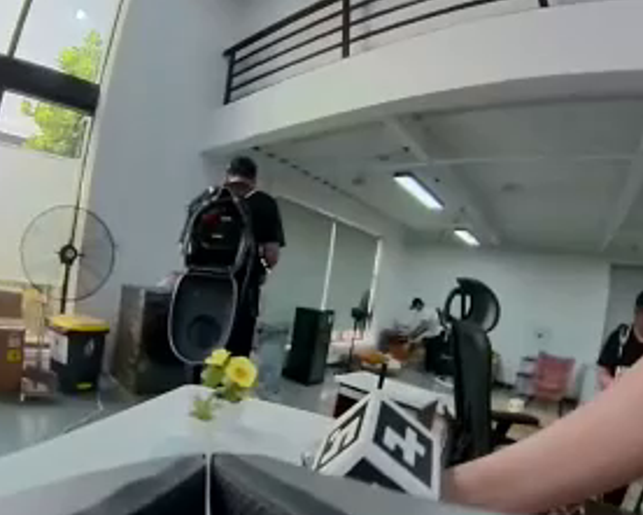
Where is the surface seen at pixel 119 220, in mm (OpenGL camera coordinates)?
(-1785, 371, -2799)

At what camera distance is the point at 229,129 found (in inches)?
134.97

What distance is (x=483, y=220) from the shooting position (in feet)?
17.484

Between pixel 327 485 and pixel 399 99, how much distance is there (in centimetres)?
261.7

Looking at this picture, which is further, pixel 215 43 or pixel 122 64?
pixel 215 43

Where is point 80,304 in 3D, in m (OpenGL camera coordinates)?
(-2.052, -0.393, -2.516)

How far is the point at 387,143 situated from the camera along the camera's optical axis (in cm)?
359.0

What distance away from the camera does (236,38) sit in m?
3.864

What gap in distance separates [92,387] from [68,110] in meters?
2.565

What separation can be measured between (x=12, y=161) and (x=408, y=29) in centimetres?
343.9

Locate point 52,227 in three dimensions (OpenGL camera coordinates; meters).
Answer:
(-2.215, 0.301, -2.358)

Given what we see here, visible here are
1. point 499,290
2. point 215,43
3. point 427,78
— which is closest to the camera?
point 427,78

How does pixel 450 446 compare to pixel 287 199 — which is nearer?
pixel 450 446

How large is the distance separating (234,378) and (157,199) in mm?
2990

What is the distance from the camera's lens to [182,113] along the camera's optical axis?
10.909 feet

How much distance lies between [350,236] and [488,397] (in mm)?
4914

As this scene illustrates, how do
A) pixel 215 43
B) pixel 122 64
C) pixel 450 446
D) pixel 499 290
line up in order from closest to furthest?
1. pixel 450 446
2. pixel 122 64
3. pixel 215 43
4. pixel 499 290

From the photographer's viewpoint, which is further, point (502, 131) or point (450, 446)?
point (502, 131)

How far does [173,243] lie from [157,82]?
5.476ft

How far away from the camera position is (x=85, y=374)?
2.084m

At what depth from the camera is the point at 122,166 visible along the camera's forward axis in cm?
281.9

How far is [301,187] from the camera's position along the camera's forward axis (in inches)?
193.25

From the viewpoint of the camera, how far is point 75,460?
0.372 metres
